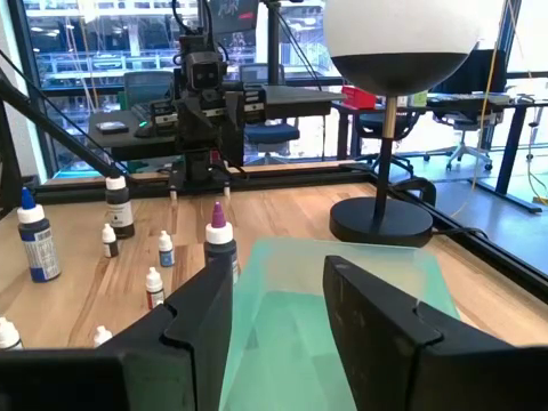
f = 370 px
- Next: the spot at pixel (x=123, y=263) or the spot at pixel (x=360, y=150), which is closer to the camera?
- The spot at pixel (x=123, y=263)
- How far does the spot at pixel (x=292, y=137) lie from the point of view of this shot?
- About 3.39 m
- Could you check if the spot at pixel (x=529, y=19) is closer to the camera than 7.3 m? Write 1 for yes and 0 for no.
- 1
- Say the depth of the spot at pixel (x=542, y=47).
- About 3.66 m
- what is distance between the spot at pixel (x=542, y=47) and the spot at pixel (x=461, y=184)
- About 1.61 m
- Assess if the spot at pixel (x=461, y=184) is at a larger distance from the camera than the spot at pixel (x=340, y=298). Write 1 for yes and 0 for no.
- 1
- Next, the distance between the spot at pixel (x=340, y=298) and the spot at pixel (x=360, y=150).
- About 3.72 m
